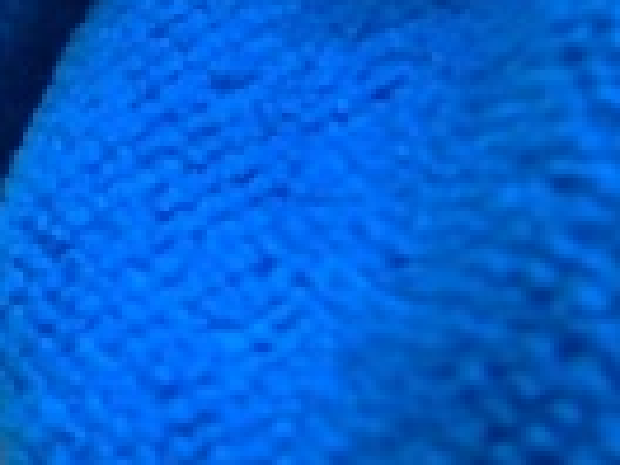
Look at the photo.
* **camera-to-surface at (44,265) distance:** 6.7 centimeters
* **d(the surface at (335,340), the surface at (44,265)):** 2.1 centimeters
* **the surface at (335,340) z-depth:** 6.1 centimeters
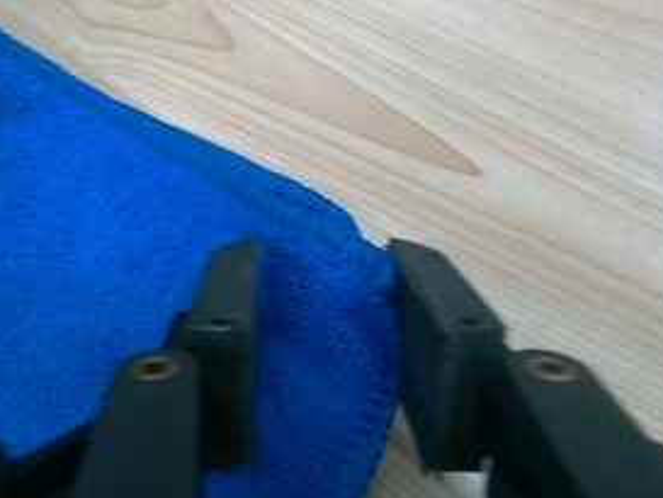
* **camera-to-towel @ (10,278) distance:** 9.2 centimeters
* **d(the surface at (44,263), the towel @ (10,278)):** 0.7 centimeters
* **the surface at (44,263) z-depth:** 9.4 centimeters
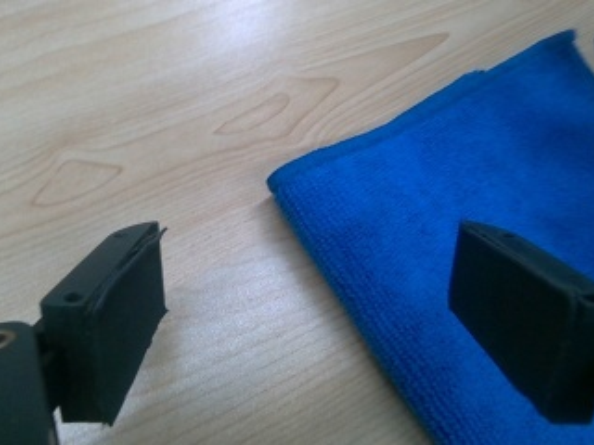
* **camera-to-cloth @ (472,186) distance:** 16.1 centimeters
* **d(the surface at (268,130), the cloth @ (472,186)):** 8.2 centimeters
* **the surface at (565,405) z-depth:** 7.1 centimeters
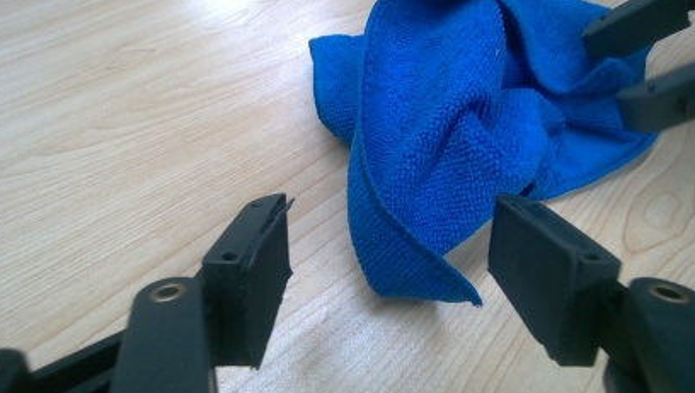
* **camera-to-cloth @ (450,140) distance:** 11.2 centimeters
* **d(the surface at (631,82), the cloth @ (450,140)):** 13.2 centimeters
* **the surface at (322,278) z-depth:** 15.2 centimeters
